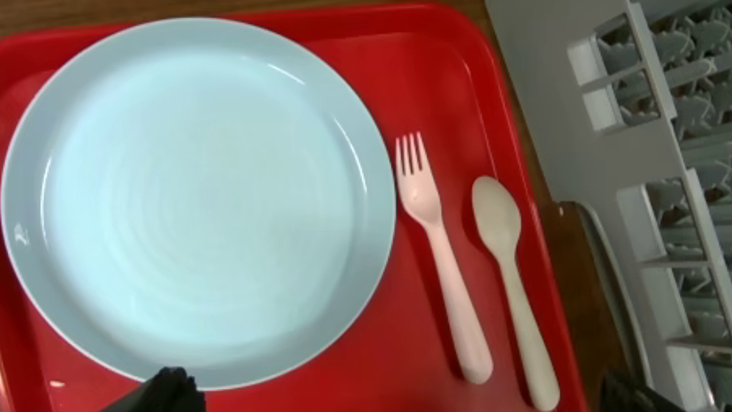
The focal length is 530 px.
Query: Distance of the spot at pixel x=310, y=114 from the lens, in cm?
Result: 29.9 centimetres
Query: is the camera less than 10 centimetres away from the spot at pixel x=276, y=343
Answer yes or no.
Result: no
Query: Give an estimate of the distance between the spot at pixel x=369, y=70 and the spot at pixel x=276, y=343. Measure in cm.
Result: 16.8 centimetres
